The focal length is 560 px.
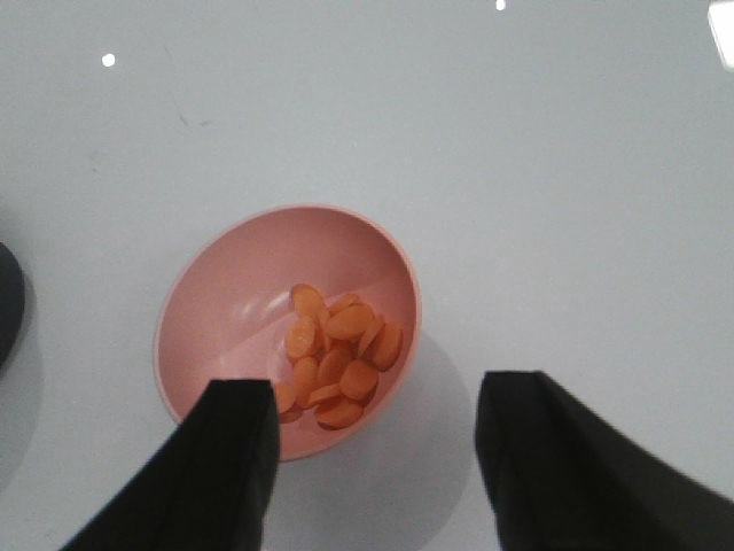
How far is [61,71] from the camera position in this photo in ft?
1.69

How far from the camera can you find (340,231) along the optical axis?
0.31m

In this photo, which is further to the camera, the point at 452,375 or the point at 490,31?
the point at 490,31

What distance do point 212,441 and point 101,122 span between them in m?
0.46

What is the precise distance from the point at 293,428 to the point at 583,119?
0.893 ft

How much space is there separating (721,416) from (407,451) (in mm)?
154

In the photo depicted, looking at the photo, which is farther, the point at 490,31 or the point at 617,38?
the point at 490,31

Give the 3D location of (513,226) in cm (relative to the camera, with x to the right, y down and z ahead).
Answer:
(9.3, -2.2, 35.0)

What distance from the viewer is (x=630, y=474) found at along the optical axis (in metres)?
0.09

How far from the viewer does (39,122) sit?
1.595 ft

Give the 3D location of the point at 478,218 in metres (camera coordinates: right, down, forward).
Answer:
(0.073, -0.028, 0.357)

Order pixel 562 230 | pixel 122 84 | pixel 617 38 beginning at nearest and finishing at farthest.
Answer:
1. pixel 562 230
2. pixel 617 38
3. pixel 122 84

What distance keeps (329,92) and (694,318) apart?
29.2cm

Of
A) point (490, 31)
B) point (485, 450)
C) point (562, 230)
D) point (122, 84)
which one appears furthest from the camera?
point (122, 84)

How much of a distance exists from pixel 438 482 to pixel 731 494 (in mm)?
133

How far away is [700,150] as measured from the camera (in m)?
0.35

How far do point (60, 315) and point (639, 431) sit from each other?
1.171ft

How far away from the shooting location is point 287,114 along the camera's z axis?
435mm

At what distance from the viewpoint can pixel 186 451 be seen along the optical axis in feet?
0.27

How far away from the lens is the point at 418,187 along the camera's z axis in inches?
14.86

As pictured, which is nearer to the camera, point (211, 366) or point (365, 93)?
point (211, 366)

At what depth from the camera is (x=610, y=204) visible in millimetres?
345

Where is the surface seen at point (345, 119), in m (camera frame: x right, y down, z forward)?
(-0.013, -0.106, 0.421)
